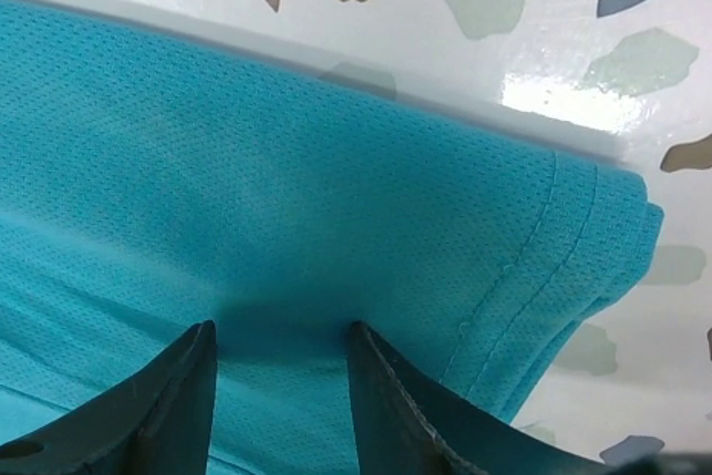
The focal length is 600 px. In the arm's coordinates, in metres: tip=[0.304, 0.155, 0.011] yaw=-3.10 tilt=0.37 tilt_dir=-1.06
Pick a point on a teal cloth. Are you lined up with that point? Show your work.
Teal cloth: at (31, 187)
Going straight down, the gripper lands at: (282, 333)
Offset right in the picture ≈ -0.056 m
Offset up in the picture ≈ 0.037 m
Picture right, in the arm's axes = (cos(yaw), sin(yaw)) = (cos(-3.10), sin(-3.10)) = (-0.999, -0.042)
Picture up, in the arm's axes = (-sin(yaw), cos(yaw)) = (0.042, -0.999)
Move = offset right · picture right + offset up · picture up = -0.056 · (-0.999, -0.042) + 0.037 · (0.042, -0.999) = (0.057, -0.035) m
Goal = tip + move = (0.304, 0.155) + (0.057, -0.035) = (0.361, 0.120) m
Length of the move = √(0.057² + (-0.035)²) = 0.067 m
Lined up (within 0.02 m)? 0.067 ≥ 0.02, so no
